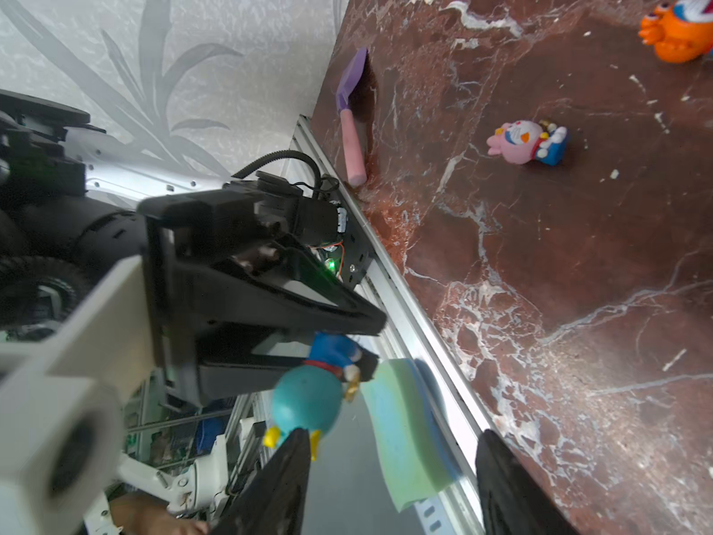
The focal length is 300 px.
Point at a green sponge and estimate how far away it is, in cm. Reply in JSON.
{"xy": [419, 471], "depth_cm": 24.9}
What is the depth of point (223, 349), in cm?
14.5
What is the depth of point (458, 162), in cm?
29.0
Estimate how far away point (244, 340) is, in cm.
15.4
